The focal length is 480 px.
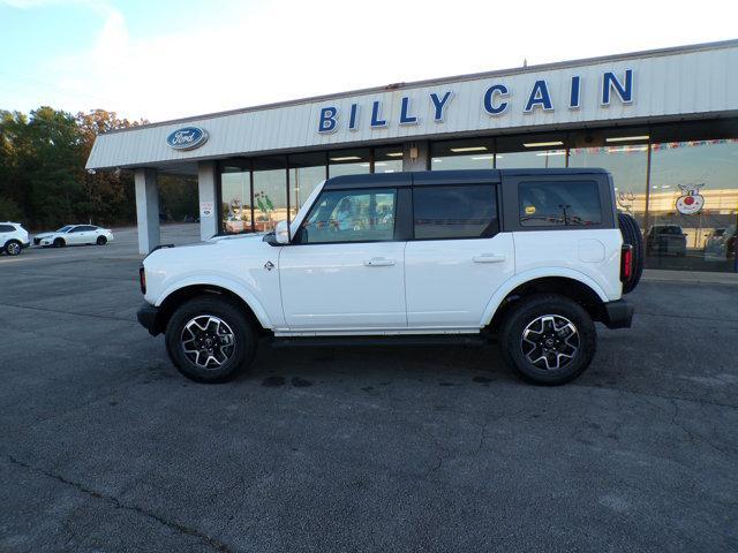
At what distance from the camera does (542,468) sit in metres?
2.95

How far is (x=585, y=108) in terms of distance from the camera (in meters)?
10.1

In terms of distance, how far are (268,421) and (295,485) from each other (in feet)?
3.17

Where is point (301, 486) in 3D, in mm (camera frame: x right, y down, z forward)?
(-397, 1240, 2807)

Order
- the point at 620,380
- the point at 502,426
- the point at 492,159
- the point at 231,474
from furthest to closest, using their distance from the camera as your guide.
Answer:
the point at 492,159, the point at 620,380, the point at 502,426, the point at 231,474

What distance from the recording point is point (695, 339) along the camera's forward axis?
584 centimetres

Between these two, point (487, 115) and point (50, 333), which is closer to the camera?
point (50, 333)

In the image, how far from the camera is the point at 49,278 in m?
13.5

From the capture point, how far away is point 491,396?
411 cm

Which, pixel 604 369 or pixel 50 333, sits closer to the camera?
pixel 604 369

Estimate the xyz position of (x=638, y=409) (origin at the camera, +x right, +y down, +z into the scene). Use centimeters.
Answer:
(215, 106, 380)

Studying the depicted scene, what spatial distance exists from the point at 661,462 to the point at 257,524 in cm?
247

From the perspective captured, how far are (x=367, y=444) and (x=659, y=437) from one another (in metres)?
2.03

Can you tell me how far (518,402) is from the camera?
3973 millimetres

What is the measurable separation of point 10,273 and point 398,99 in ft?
42.9

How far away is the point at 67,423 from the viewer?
3.76 m

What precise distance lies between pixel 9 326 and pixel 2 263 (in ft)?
49.0

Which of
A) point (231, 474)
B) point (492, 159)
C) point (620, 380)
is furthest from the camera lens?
point (492, 159)

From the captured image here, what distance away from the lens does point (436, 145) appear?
43.7 feet

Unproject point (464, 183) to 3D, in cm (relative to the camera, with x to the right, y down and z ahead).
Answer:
(87, -85, 436)

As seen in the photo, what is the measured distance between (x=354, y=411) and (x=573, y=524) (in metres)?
1.86

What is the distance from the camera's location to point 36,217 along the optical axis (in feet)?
178

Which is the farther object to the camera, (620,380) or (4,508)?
(620,380)
